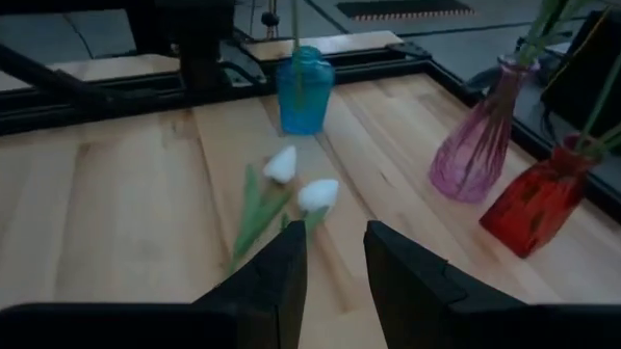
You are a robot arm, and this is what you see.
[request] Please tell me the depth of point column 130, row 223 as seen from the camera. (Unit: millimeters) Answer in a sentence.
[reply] The distance between the lens and point column 130, row 223 is 315 millimeters.
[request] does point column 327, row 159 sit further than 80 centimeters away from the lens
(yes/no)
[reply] no
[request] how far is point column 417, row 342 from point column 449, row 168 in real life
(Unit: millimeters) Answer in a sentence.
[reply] In the real scene, point column 449, row 168 and point column 417, row 342 are separated by 318 millimeters, point to point.
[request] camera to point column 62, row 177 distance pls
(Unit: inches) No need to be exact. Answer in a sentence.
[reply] Along the camera's viewing axis, point column 62, row 177 is 14 inches out.
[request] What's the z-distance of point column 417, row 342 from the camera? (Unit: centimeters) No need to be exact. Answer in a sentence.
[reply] Measured from the camera, point column 417, row 342 is 7 centimeters away.
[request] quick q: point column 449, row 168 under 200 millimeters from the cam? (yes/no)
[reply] no
